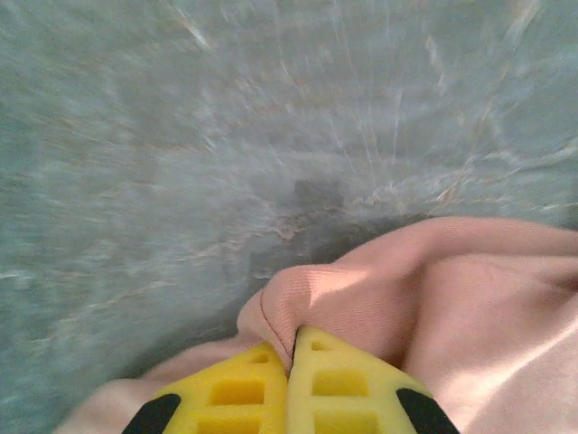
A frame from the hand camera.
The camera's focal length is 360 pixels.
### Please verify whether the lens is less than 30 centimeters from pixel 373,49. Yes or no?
Yes

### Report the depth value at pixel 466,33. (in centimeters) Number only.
14.7

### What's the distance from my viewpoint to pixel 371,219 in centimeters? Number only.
15.2

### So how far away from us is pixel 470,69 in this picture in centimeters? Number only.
14.7

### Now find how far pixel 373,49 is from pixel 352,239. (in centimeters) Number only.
8.1

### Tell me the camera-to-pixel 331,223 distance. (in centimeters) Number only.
15.3

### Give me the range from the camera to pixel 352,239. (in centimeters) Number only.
15.3

